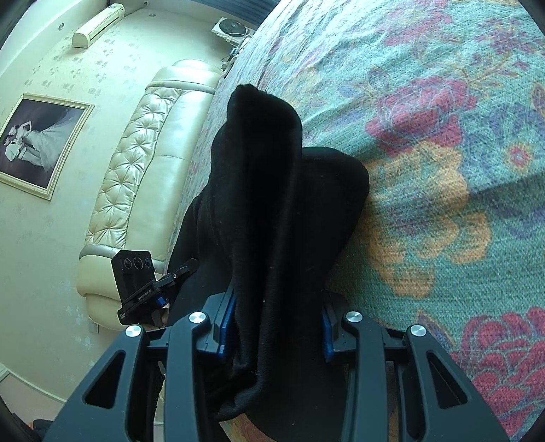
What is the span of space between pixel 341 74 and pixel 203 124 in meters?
1.23

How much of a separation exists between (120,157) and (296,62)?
1282 mm

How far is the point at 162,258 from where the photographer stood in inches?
39.09

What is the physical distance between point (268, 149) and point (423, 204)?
72mm

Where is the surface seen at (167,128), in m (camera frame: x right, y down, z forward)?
(-0.666, -0.586, 1.175)

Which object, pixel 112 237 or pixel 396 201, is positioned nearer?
pixel 396 201

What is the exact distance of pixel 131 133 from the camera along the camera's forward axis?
111.4 centimetres

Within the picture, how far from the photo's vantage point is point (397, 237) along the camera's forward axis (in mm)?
85

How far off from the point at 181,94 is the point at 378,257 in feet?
5.29

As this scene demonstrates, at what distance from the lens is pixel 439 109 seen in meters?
0.07

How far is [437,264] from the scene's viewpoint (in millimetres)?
65

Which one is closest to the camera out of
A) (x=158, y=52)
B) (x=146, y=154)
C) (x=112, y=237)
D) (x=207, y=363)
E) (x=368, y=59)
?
(x=207, y=363)

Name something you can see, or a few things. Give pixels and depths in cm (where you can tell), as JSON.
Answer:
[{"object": "cream tufted headboard", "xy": [142, 162], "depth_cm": 108.9}, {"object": "framed photograph", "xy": [40, 141]}]

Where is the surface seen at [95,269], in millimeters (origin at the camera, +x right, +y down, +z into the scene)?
(-919, 249, 831)

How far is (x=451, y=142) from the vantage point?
0.06 meters

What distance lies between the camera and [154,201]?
1.05m

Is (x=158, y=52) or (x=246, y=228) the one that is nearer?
(x=246, y=228)

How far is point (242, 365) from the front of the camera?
73 millimetres
